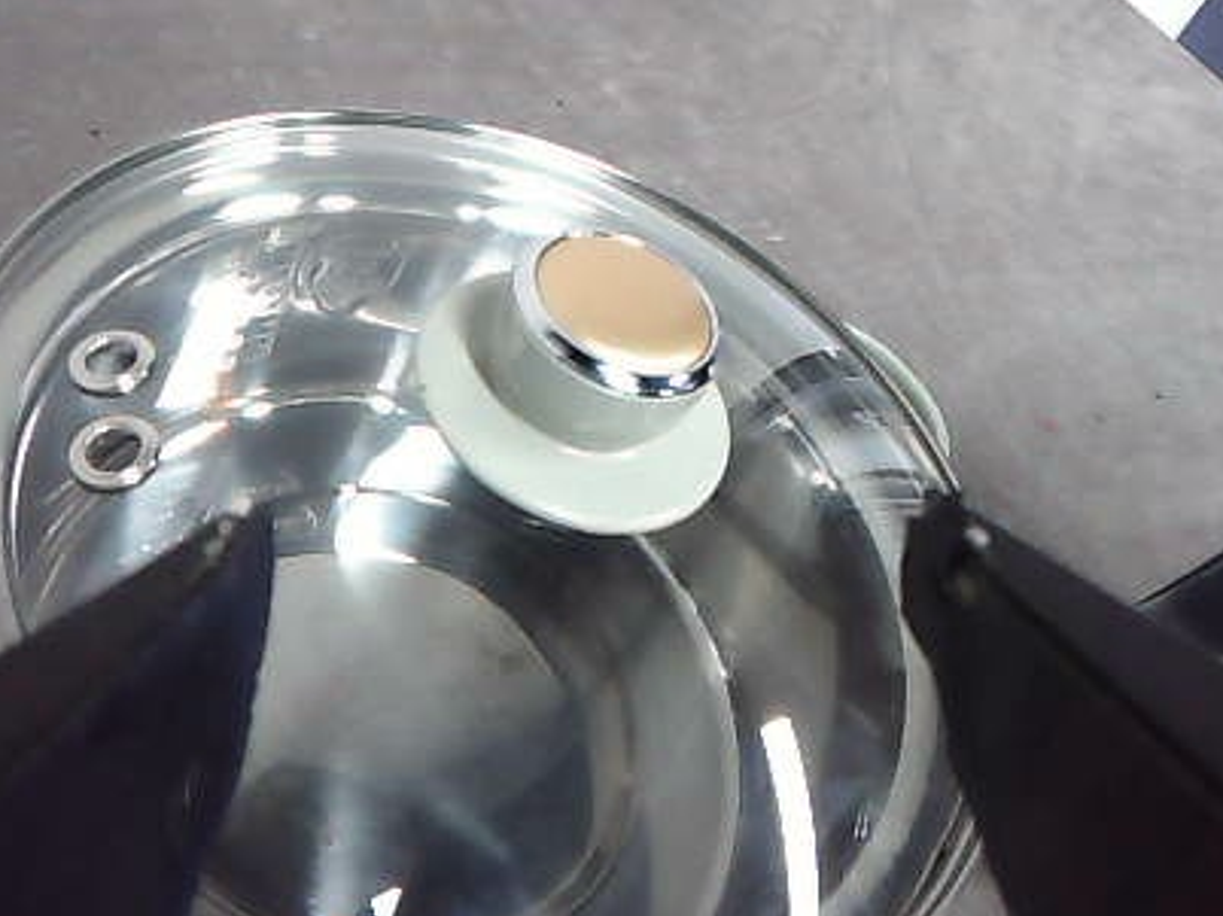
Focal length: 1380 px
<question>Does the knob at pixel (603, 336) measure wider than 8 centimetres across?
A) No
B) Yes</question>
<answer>A</answer>
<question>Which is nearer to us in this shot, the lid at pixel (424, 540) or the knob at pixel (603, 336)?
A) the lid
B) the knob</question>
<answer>B</answer>
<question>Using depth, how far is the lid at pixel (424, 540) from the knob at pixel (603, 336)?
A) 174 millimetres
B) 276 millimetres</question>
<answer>A</answer>
